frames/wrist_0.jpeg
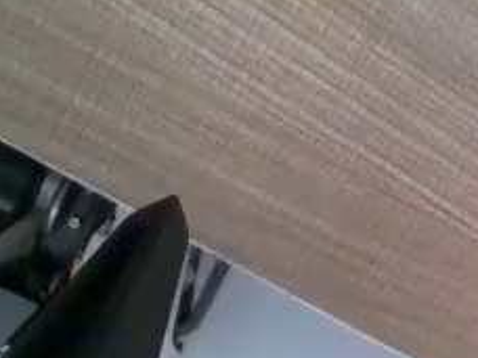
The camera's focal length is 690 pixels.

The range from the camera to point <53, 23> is 25cm.
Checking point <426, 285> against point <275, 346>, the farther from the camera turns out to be point <275, 346>.
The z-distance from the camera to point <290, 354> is 108cm.
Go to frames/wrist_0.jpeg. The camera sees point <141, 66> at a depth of 26cm.
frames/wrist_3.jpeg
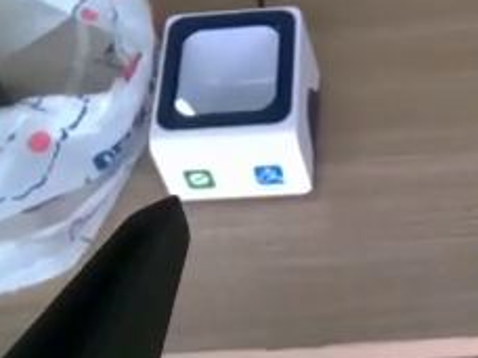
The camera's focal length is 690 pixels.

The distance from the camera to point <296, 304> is 40cm.
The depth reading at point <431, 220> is 41cm.
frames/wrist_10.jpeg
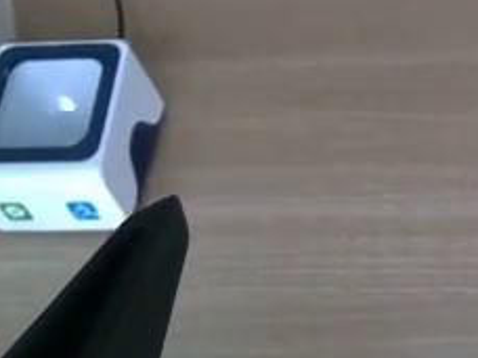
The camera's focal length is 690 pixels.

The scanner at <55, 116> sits 47cm from the camera.
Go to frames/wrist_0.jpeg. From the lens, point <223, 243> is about 27cm away.
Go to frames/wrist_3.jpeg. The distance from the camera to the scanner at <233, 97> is 44cm.
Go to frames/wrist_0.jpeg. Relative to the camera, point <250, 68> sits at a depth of 25cm.
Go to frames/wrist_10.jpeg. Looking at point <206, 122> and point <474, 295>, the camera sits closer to point <474, 295>.
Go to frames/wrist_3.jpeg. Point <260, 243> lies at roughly 43cm from the camera.
